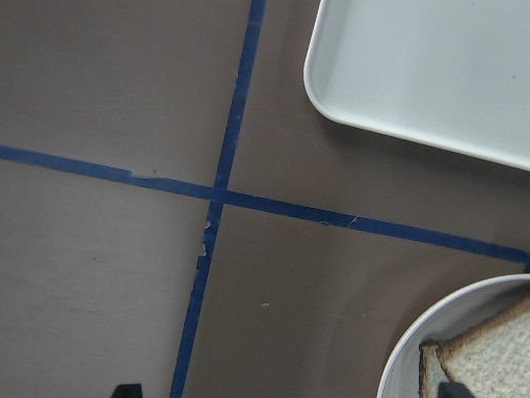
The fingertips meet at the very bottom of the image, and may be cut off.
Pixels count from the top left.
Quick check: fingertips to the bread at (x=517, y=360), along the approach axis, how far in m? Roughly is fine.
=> 0.17 metres
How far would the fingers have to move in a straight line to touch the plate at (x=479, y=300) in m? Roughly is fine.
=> 0.25 metres
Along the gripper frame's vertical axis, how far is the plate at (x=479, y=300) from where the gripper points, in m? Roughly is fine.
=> down 0.02 metres
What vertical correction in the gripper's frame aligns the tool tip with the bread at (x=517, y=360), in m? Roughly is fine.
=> down 0.06 metres
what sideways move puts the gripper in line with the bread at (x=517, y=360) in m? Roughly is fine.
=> right 0.18 metres
